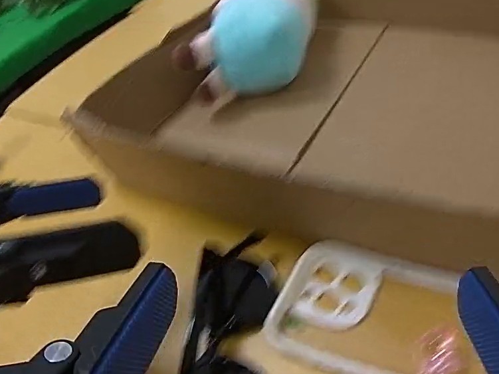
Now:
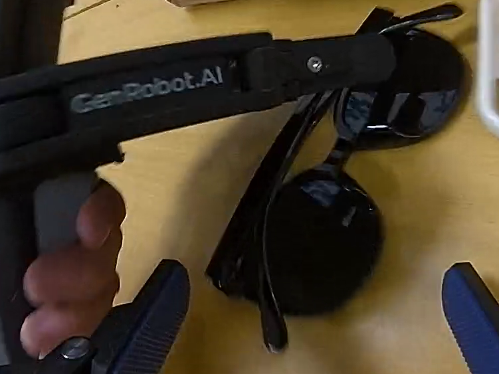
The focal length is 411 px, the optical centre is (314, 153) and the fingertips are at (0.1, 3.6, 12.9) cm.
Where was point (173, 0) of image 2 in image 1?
[113, 170]
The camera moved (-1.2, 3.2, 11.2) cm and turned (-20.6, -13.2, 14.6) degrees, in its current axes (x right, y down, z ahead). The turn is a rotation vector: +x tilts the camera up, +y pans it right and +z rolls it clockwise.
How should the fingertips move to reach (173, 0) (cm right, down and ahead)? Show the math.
Match in image 1: (113, 170)
Lens distortion: too large to triangulate
Estimated depth ~ 26.1 cm
Right of the camera ~ -9.9 cm
Down from the camera ~ -10.7 cm
Offset = (right, down, depth) - fingertips = (-9.9, -10.7, 26.1) - (0.1, 3.6, 12.9) = (-10.0, -14.3, 13.2) cm
Would closing now pinch that exact spot? no
